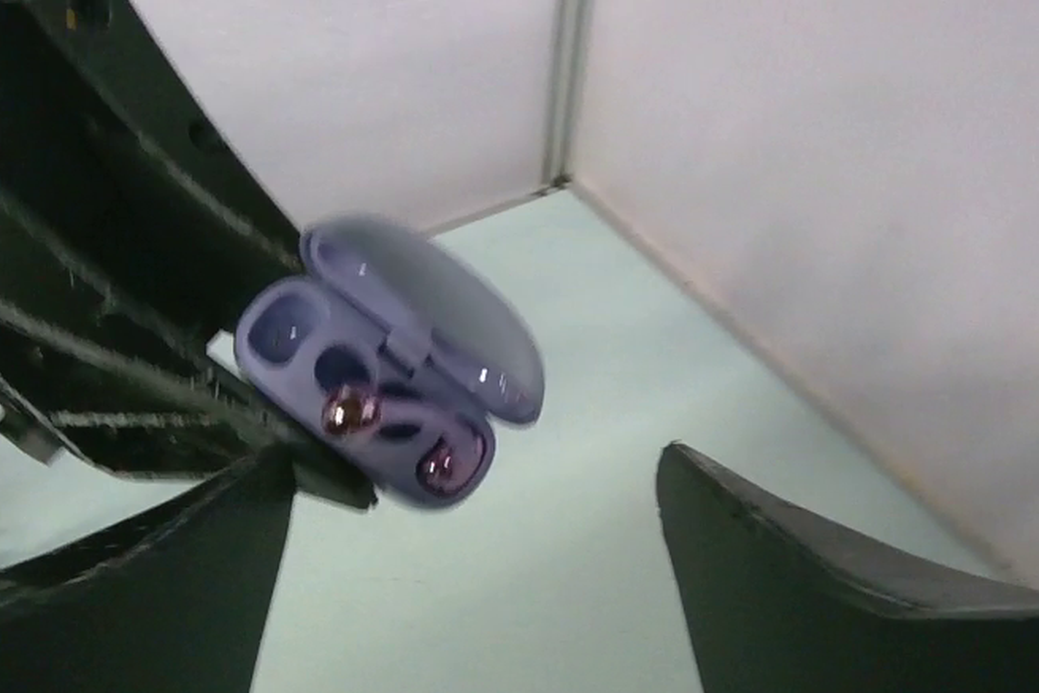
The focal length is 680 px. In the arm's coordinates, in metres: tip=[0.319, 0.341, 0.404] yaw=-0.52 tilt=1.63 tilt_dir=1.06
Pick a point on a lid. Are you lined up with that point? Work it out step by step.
Lid: pixel (459, 333)
Going straight down, the gripper lands at: (474, 458)
Error right in the image ≈ -0.003 m
Error up in the image ≈ 0.009 m
Image right, in the arm's axes = (cos(yaw), sin(yaw)) = (cos(-0.52), sin(-0.52)) = (0.868, -0.497)
Image up, in the arm's axes = (-sin(yaw), cos(yaw)) = (0.497, 0.868)
Move = error right × image right + error up × image up = -0.003 × (0.868, -0.497) + 0.009 × (0.497, 0.868) = (0.002, 0.009) m
New position = tip + move = (0.319, 0.341) + (0.002, 0.009) = (0.321, 0.350) m
Distance to move = √(0.002² + 0.009²) = 0.009 m
Lined up (within 0.02 m)? 0.009 < 0.02, so yes
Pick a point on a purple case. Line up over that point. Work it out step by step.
Purple case: pixel (384, 346)
Going straight down, the gripper lands at: (474, 458)
Error right in the image ≈ -0.019 m
Error up in the image ≈ 0.012 m
Image right, in the arm's axes = (cos(yaw), sin(yaw)) = (cos(-0.52), sin(-0.52)) = (0.868, -0.497)
Image up, in the arm's axes = (-sin(yaw), cos(yaw)) = (0.497, 0.868)
Move = error right × image right + error up × image up = -0.019 × (0.868, -0.497) + 0.012 × (0.497, 0.868) = (-0.011, 0.020) m
New position = tip + move = (0.319, 0.341) + (-0.011, 0.020) = (0.308, 0.361) m
Distance to move = √((-0.011)² + 0.020²) = 0.023 m
Lined up already (within 0.02 m)? 0.023 ≥ 0.02, so no
